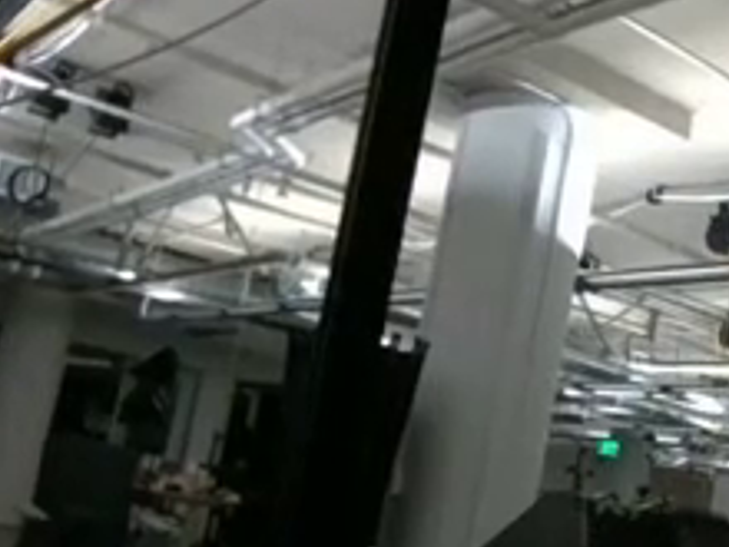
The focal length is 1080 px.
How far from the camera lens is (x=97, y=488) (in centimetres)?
456.8

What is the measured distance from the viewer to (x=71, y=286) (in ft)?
16.708

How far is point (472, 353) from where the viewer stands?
12.025 ft

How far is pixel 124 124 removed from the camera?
5.155 metres

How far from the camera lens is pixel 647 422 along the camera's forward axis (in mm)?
4979

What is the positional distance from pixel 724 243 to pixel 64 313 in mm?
2873

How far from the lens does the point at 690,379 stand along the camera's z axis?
5.010 m

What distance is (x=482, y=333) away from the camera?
3655 millimetres

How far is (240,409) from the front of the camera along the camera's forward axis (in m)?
4.870

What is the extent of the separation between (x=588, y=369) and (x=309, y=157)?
5.331 feet

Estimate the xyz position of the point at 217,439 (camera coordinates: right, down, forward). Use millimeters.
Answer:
(-605, 714, 4838)

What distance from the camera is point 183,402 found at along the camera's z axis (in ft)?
16.094

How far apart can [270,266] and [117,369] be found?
2.535ft

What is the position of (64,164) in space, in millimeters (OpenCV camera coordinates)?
(-1266, -468, 5220)

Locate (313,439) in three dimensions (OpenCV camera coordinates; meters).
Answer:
(-0.030, 0.106, 0.708)
